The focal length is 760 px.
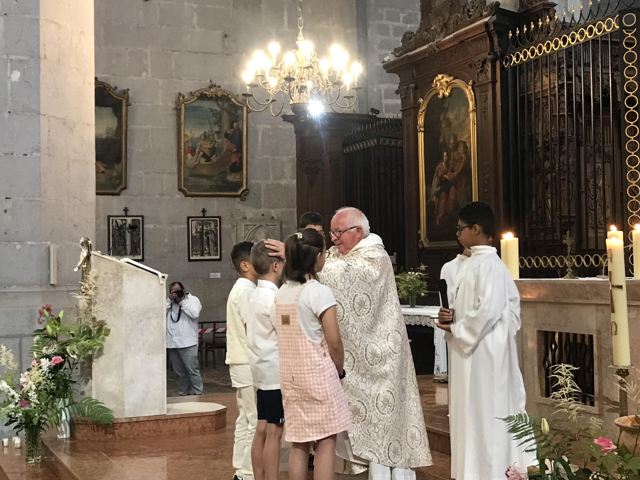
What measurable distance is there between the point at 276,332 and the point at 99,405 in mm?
2718

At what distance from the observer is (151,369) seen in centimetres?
626

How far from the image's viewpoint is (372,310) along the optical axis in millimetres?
4102

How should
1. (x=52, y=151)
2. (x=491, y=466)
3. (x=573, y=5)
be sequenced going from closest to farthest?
(x=491, y=466) → (x=52, y=151) → (x=573, y=5)

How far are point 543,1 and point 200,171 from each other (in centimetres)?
814

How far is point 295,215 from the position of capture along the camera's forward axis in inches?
627

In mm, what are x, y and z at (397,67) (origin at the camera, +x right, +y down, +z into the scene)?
(1130, -2537, 11117)

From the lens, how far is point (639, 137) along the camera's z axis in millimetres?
6992

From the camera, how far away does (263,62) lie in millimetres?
10844

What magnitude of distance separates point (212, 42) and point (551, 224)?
929 cm

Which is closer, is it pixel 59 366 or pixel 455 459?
pixel 455 459

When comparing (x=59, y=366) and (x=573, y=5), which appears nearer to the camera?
(x=59, y=366)

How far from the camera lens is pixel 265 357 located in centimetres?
409

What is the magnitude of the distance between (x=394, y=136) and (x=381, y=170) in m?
0.61

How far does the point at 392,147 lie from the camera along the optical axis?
12.8 m

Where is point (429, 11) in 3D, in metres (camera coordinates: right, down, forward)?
(1.53, -3.20, 10.59)

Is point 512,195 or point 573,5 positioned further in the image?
point 573,5

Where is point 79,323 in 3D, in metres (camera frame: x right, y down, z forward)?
(-1.99, 0.69, 6.29)

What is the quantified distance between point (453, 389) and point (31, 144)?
4.68m

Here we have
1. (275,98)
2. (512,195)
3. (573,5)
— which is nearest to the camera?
(512,195)

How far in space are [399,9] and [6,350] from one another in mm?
12406

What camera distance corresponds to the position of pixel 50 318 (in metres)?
6.21

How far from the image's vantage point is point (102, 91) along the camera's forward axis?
570 inches
